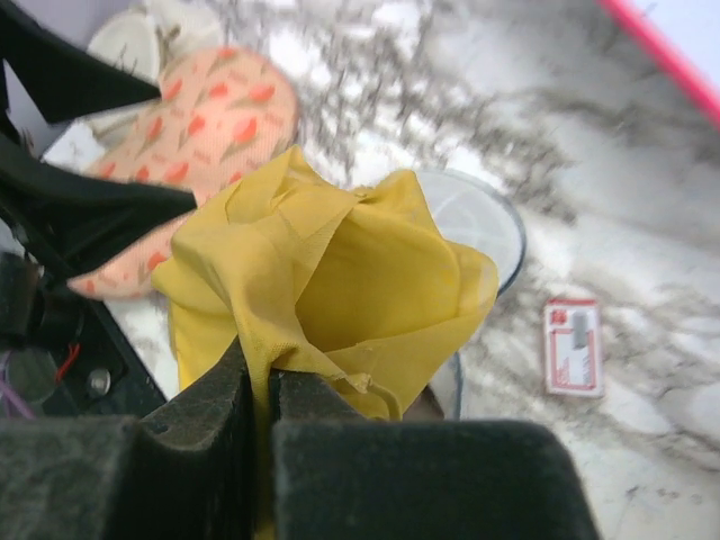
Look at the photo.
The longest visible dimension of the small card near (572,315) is 71 mm.
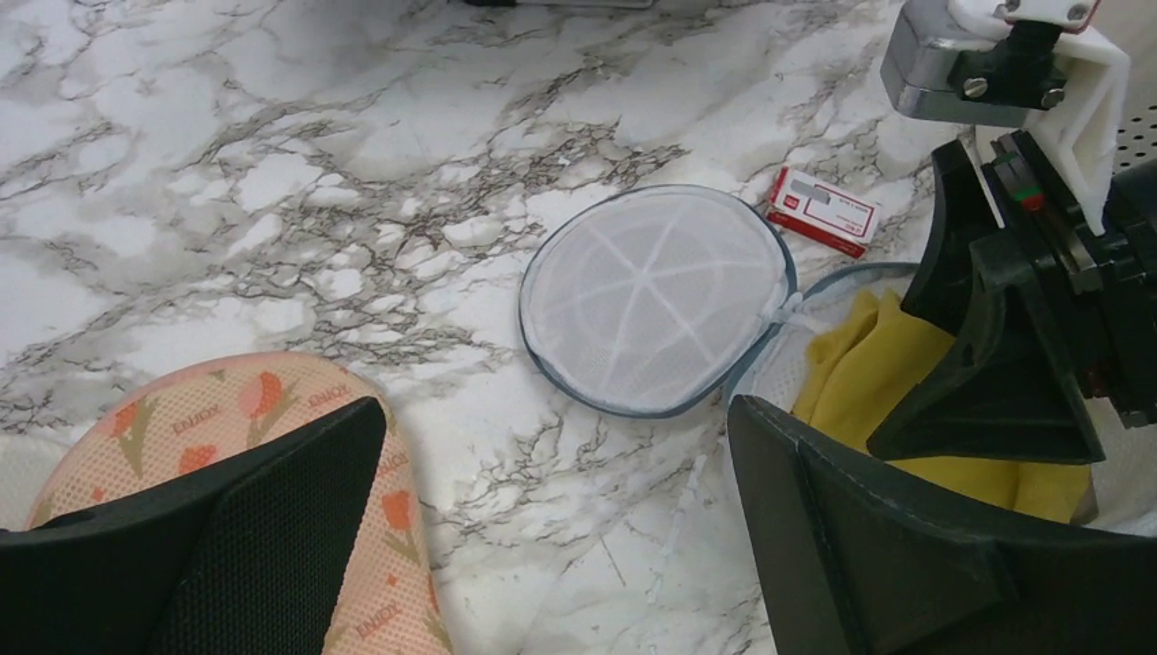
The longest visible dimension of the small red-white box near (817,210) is 73 mm.
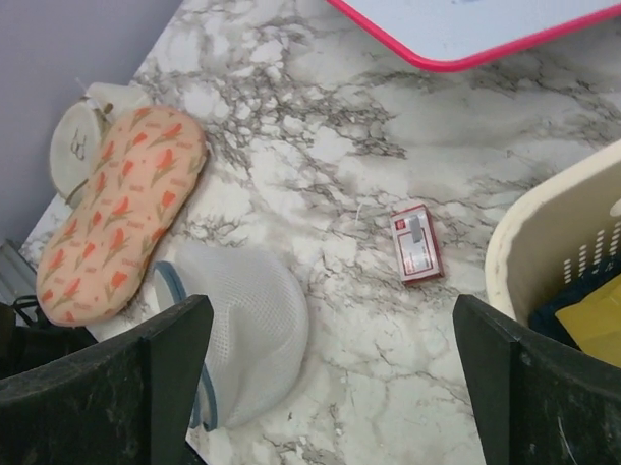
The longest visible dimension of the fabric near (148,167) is 313 mm.
